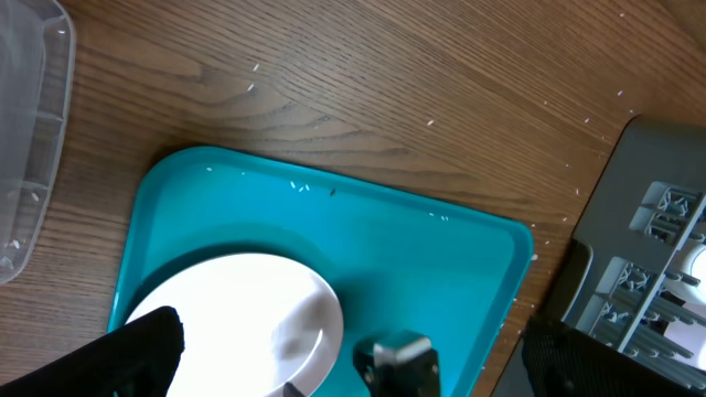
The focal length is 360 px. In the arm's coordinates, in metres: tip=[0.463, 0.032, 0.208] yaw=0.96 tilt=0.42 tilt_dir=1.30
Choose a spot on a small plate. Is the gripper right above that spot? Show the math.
Small plate: at (256, 304)
Spot straight below the gripper: (249, 165)
Gap right in the picture ≈ -0.003 m
Gap up in the picture ≈ -0.121 m
Picture right, in the arm's axes = (cos(yaw), sin(yaw)) = (cos(0.96), sin(0.96)) = (0.574, 0.819)
Picture up, in the arm's axes = (-sin(yaw), cos(yaw)) = (-0.819, 0.574)
Move = gap right * picture right + gap up * picture up = -0.003 * (0.574, 0.819) + (-0.121) * (-0.819, 0.574) = (0.097, -0.072) m
Target = tip + move = (0.463, 0.032) + (0.097, -0.072) = (0.560, -0.040) m
Distance to move = sqrt(0.097^2 + (-0.072)^2) = 0.121 m
Lined up (within 0.02 m)? 0.121 >= 0.02, so no
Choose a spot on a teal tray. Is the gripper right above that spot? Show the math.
Teal tray: at (420, 259)
Spot straight below the gripper: (249, 165)
Gap right in the picture ≈ 0.165 m
Gap up in the picture ≈ -0.114 m
Picture right, in the arm's axes = (cos(yaw), sin(yaw)) = (cos(0.96), sin(0.96)) = (0.574, 0.819)
Picture up, in the arm's axes = (-sin(yaw), cos(yaw)) = (-0.819, 0.574)
Move = gap right * picture right + gap up * picture up = 0.165 * (0.574, 0.819) + (-0.114) * (-0.819, 0.574) = (0.188, 0.070) m
Target = tip + move = (0.463, 0.032) + (0.188, 0.070) = (0.651, 0.102) m
Distance to move = sqrt(0.188^2 + 0.070^2) = 0.201 m
Lined up (within 0.02 m)? 0.201 >= 0.02, so no
